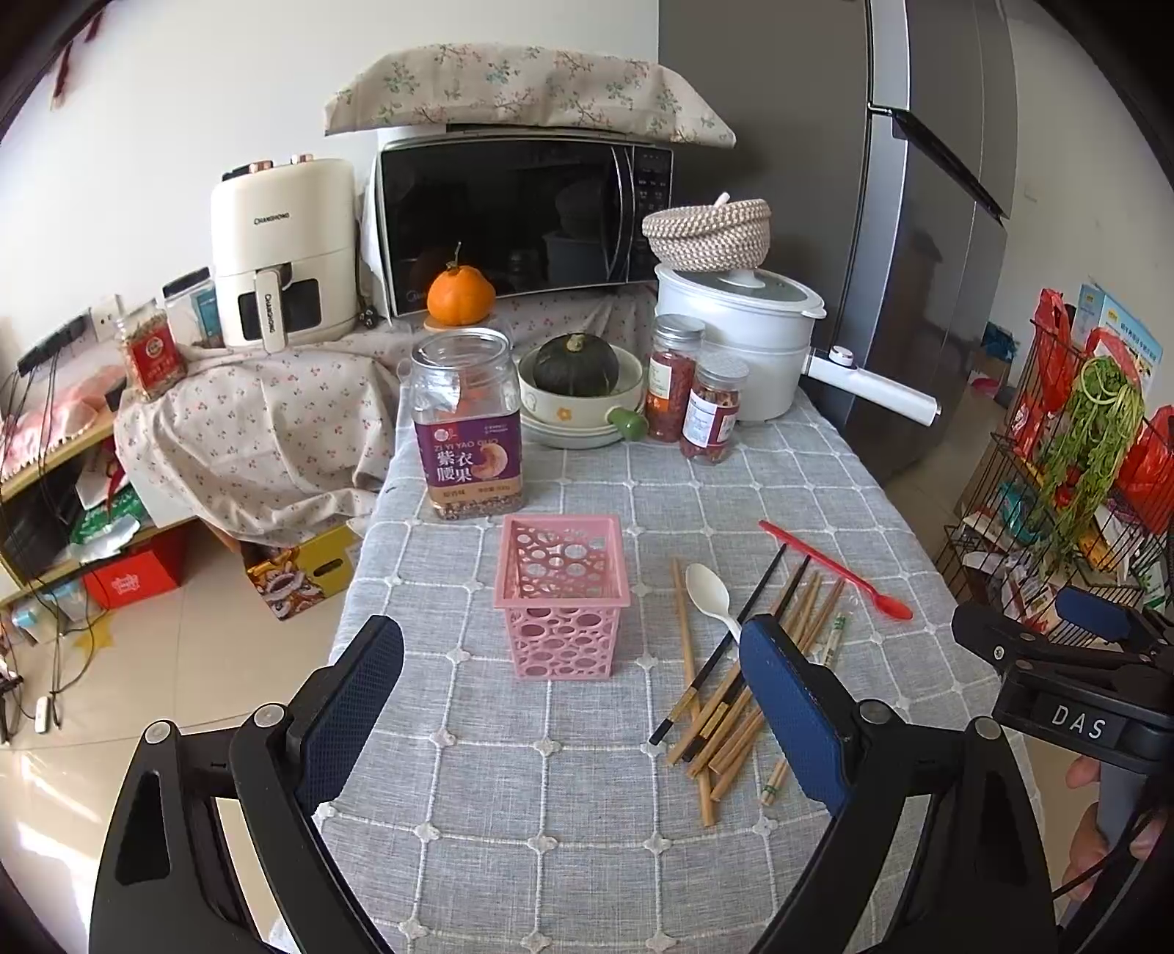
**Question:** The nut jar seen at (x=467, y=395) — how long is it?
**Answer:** 18.0 cm

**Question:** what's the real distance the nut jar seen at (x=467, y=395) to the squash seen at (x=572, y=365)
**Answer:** 16.8 cm

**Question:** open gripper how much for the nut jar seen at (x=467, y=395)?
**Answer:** 9.1 cm

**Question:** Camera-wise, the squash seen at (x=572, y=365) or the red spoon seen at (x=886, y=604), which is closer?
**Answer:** the red spoon

